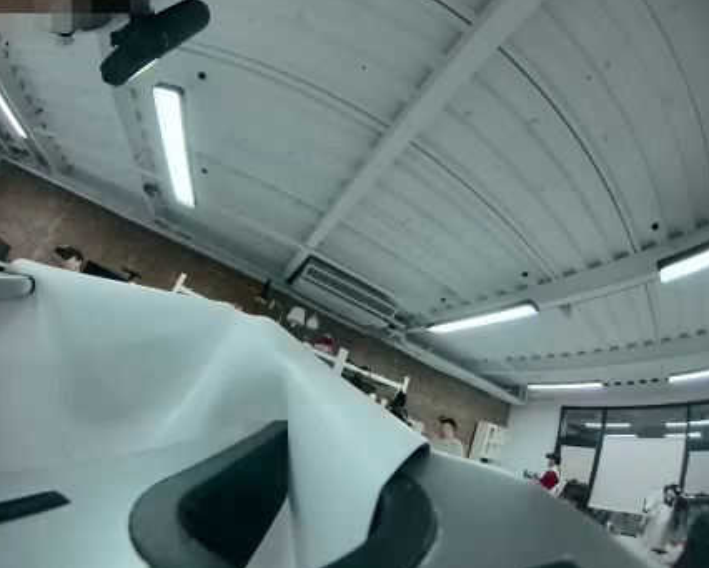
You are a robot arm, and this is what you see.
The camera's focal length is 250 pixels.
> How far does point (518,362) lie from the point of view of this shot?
Approx. 3.87 m
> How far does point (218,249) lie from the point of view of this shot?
Approx. 2.94 m
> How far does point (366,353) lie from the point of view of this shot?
Approx. 3.71 m
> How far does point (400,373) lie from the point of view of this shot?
Approx. 3.92 m
